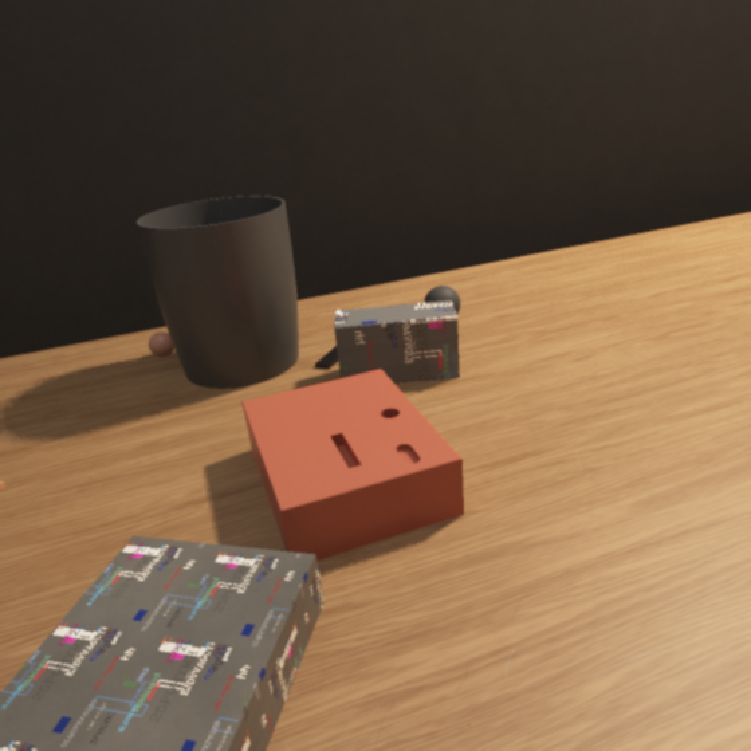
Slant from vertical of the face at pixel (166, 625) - 90 deg
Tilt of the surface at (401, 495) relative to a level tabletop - 90 deg
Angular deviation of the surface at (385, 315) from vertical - 89 deg
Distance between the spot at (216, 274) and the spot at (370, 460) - 23.8cm
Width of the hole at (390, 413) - 1.4cm
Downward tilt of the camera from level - 26 deg
